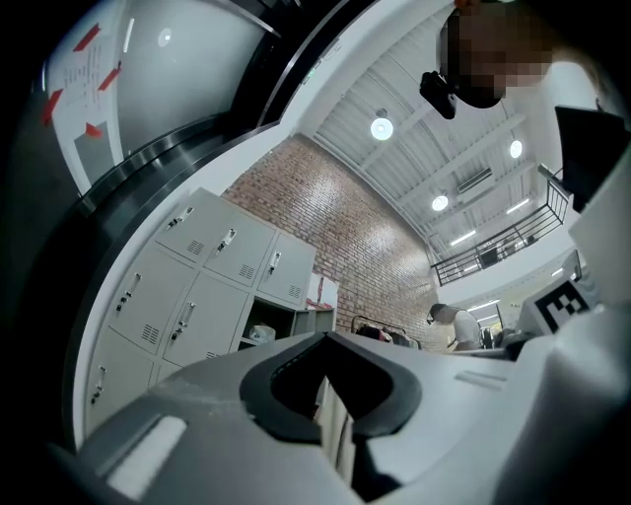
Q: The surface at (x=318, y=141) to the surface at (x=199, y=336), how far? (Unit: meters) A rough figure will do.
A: 4.43 m
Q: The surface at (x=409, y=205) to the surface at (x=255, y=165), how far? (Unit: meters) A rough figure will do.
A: 4.74 m
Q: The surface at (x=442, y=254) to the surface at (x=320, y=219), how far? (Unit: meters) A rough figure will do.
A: 5.93 m
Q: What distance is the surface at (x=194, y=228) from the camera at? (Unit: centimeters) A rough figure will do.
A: 65 cm
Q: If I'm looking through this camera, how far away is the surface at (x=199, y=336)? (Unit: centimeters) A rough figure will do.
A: 48 cm
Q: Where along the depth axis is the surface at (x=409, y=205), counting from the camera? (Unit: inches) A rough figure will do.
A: 173 in
